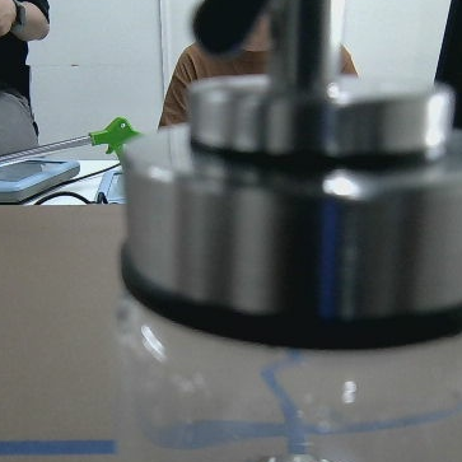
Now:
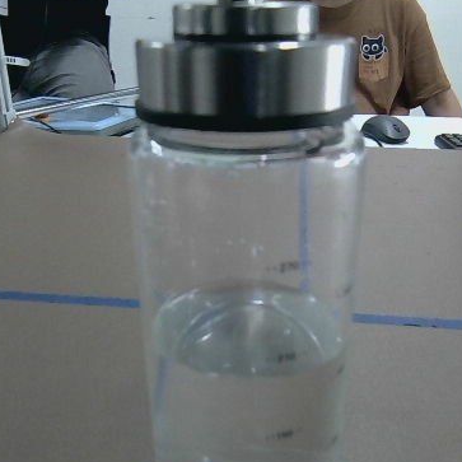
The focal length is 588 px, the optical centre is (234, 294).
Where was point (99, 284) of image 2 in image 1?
[12, 418]
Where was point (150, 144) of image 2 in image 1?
moved
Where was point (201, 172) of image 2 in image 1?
moved
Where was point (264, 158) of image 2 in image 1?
moved
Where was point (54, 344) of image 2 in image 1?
out of view
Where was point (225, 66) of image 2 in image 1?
moved
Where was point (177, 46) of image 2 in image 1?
moved
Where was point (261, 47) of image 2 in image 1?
moved
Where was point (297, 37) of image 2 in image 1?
moved
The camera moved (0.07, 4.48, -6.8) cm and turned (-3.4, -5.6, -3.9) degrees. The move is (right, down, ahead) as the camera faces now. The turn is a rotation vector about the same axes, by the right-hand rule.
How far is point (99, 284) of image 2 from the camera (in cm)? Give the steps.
In image 1: (12, 418)
Lens distortion: small
With the camera's turn undone = (12, 418) rotated by (3.4, 5.6, 3.9) degrees = (71, 366)
Parallax in y = 366 - 284 = 82 px
Pixels from centre = 366 - 294 = 72 px
Depth = (focal length * move down - pixels from centre * move ahead) / parallax = (588 * 4.48 - 72 * (-6.8)) / 82 = (2634.24 - (-489.6)) / 82 = 3123.84 / 82 = 38.1 cm
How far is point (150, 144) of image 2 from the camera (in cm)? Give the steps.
In image 1: it moved, so can't triangulate
Estimated depth: about 13.6 cm
